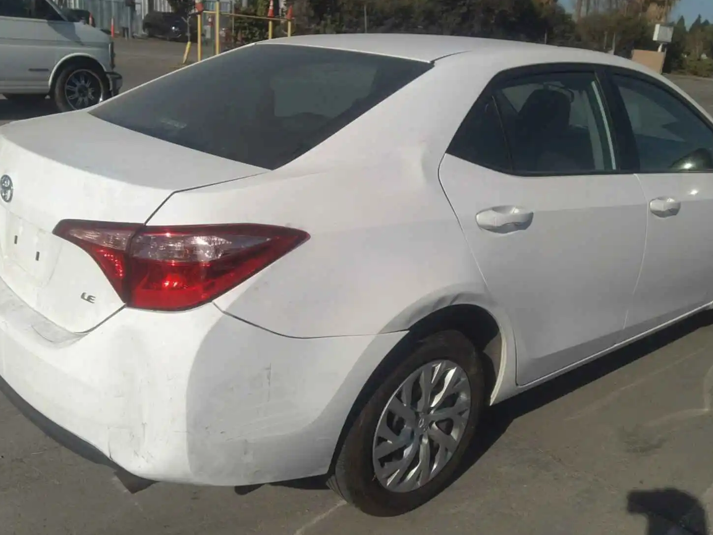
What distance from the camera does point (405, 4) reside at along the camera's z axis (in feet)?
139

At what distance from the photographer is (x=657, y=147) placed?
396 centimetres

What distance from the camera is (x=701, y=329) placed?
16.3ft

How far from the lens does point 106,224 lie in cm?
228

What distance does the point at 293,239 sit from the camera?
2.30 m

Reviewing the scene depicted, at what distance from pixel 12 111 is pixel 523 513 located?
11.2 meters

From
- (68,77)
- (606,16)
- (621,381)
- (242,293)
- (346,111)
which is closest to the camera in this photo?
(242,293)

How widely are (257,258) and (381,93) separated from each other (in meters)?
0.94

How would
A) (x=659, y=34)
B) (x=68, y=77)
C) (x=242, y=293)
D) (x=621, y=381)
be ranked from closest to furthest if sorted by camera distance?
(x=242, y=293), (x=621, y=381), (x=68, y=77), (x=659, y=34)

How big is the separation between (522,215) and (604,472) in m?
1.20

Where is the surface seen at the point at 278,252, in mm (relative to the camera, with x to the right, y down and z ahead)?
(-223, -42, 2277)

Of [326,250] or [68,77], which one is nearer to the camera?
[326,250]

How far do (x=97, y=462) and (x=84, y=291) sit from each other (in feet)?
1.69

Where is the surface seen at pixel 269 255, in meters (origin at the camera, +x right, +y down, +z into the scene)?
(-0.25, -0.03, 2.26)

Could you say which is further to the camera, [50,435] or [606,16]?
[606,16]

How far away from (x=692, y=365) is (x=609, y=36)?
48172 millimetres

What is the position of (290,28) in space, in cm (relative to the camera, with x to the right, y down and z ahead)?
(-162, -589, 1955)

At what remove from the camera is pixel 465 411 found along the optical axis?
2983mm

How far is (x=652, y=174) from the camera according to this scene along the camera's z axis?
3.67 metres

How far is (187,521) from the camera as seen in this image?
112 inches

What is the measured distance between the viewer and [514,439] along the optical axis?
351cm

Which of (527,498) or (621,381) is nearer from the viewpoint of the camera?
(527,498)

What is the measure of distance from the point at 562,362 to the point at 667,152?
4.52 ft
